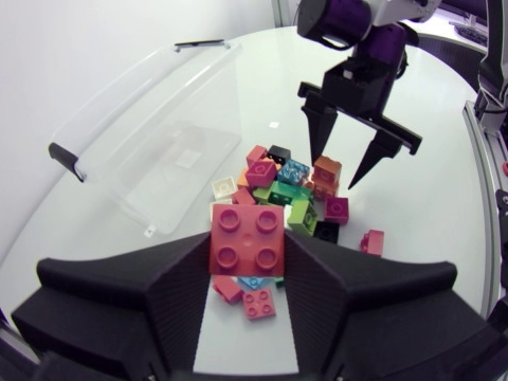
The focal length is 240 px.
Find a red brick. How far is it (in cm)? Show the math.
Pixel: (248, 242)
Edge pixels: (246, 203), (246, 276)
Apparent size = 276 − 203 = 73 px
True size ≈ 3.1 cm
Depth = focal length × true size / apparent size = 240 × 3.1 / 73 = 10.2 cm
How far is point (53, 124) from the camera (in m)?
0.453
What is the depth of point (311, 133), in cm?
28.9
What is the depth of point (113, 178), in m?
0.212
